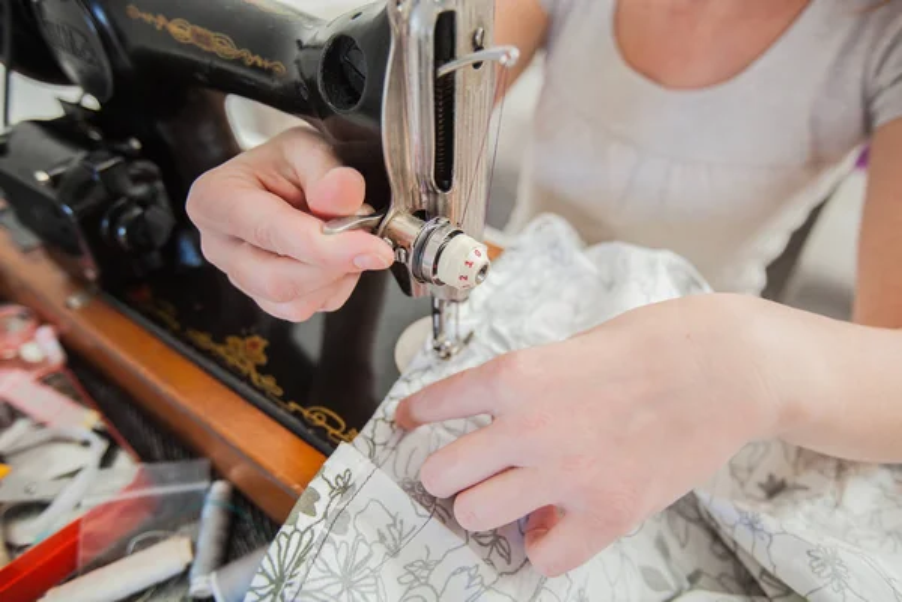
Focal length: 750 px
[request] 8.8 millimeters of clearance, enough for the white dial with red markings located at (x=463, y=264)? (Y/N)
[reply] N
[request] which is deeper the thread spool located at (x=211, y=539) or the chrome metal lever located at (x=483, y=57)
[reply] The thread spool is further.
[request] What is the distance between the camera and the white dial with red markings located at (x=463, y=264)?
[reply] The white dial with red markings located at (x=463, y=264) sits about 12.1 inches away.
